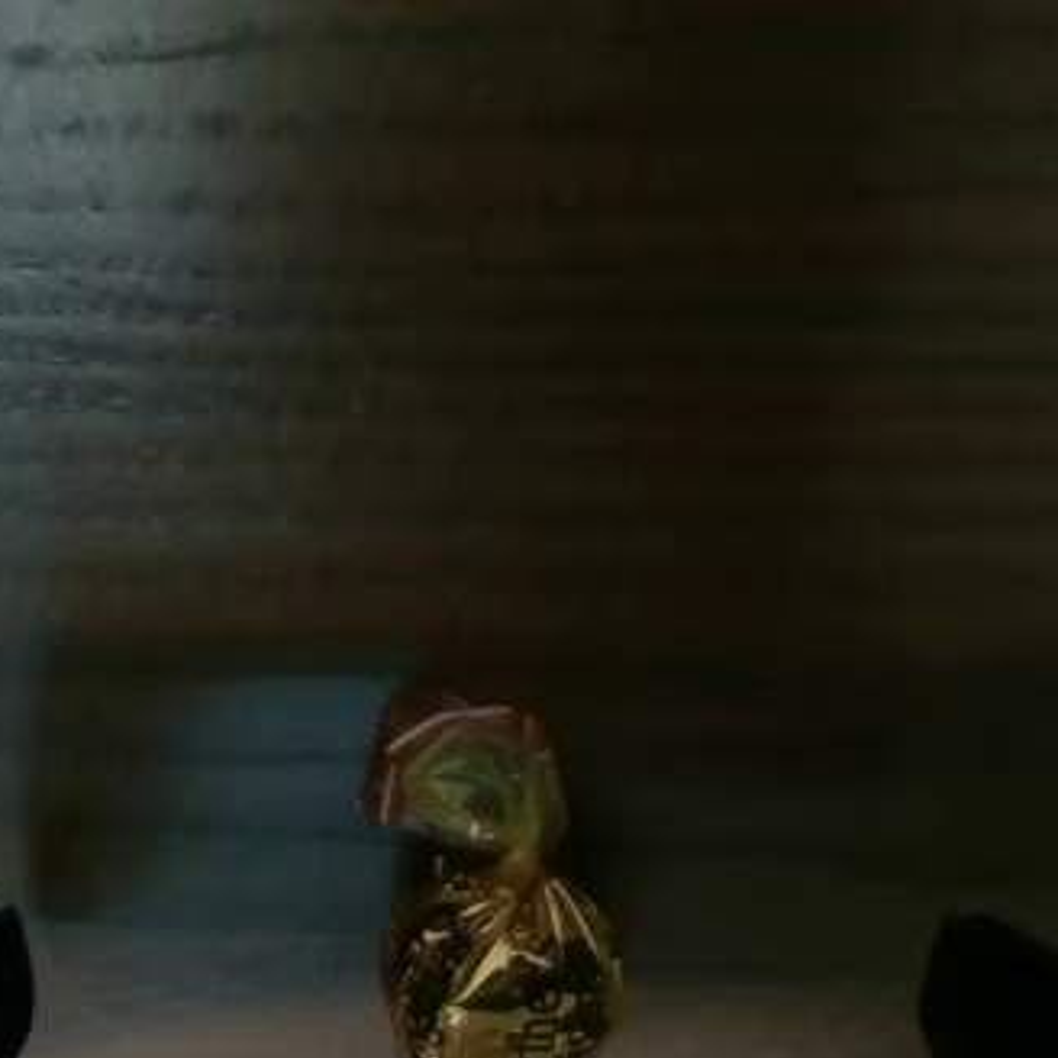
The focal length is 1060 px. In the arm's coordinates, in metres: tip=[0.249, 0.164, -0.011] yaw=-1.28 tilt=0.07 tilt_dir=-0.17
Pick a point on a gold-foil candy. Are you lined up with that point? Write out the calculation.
Gold-foil candy: at (495, 972)
Going straight down, the gripper lands at: (491, 915)
Offset right in the picture ≈ 0.000 m
Offset up in the picture ≈ 0.000 m
Picture right, in the arm's axes = (cos(yaw), sin(yaw)) = (cos(-1.28), sin(-1.28)) = (0.287, -0.958)
Picture up, in the arm's axes = (-sin(yaw), cos(yaw)) = (0.958, 0.287)
Move = offset right × picture right + offset up × picture up = 0.000 × (0.287, -0.958) + 0.000 × (0.958, 0.287) = (0.000, 0.000) m
Goal = tip + move = (0.249, 0.164) + (0.000, 0.000) = (0.249, 0.164) m
Length of the move = √(0.000² + 0.000²) = 0.000 m
Lined up (within 0.02 m)? 0.000 < 0.02, so yes
